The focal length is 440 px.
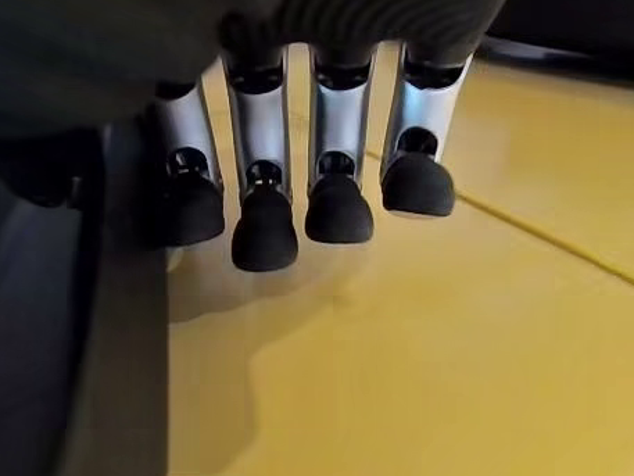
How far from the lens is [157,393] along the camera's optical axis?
91 mm

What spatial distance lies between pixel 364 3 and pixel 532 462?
0.10 m

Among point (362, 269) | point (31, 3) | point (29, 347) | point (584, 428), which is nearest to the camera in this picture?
point (31, 3)

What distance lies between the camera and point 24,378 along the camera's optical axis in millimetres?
72

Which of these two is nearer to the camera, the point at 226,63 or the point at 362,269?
the point at 226,63

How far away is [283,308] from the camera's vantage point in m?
0.15

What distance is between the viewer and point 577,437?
0.10 m

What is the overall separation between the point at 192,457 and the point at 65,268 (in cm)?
6.9

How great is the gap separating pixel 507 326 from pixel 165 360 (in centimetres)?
9.8

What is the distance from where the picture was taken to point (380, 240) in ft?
0.57

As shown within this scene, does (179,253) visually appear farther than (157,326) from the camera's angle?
Yes

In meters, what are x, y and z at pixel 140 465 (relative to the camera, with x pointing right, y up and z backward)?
(-0.033, -0.043, -0.081)

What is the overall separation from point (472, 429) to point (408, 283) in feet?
0.18

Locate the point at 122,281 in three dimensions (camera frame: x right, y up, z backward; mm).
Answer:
(-39, -9, -87)

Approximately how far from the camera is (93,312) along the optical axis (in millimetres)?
77

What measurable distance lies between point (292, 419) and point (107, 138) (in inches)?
3.54

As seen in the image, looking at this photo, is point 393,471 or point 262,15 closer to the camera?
point 262,15

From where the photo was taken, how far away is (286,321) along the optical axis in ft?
0.49

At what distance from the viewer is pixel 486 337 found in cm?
13.0

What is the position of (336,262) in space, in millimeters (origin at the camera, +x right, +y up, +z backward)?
(8, -10, -172)

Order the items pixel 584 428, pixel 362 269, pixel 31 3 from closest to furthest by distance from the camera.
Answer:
1. pixel 31 3
2. pixel 584 428
3. pixel 362 269

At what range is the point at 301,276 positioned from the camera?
0.17 m

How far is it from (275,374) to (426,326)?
0.05m
